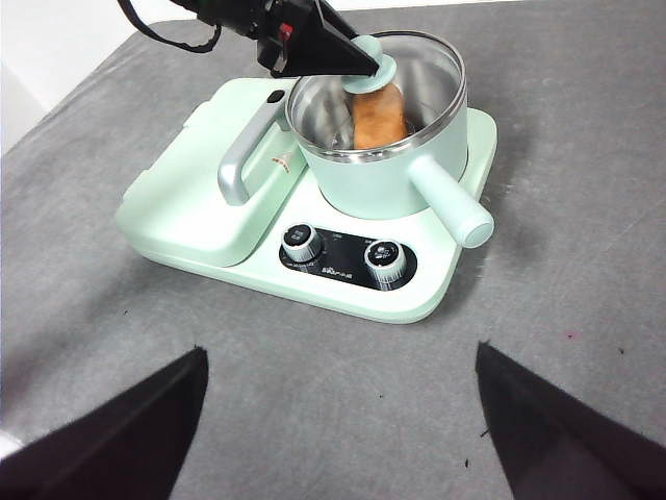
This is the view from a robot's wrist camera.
**Question:** What is the two-direction offset between the gripper axis and the orange-brown potato @ [377, 117]?
**Answer:** 3.1 cm to the right and 3.1 cm up

**Question:** Along the direction of approach, how far does the orange-brown potato @ [377, 117] lie ahead of the tips?
**Answer:** 31.3 cm

